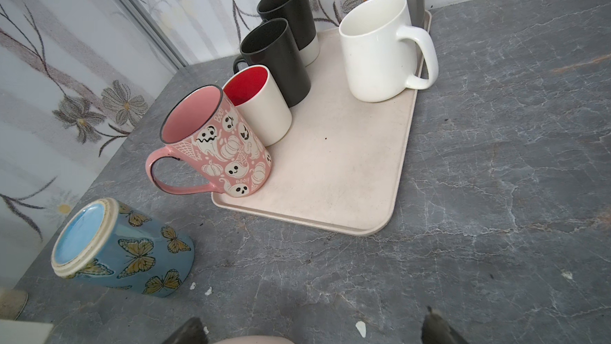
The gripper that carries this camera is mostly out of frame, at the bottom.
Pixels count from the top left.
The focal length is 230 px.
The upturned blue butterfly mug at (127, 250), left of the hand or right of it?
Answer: Left
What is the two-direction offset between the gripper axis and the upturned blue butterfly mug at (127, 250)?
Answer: 7.7 in left, 2.8 in down
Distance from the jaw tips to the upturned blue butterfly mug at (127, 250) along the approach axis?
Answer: 5.5 in
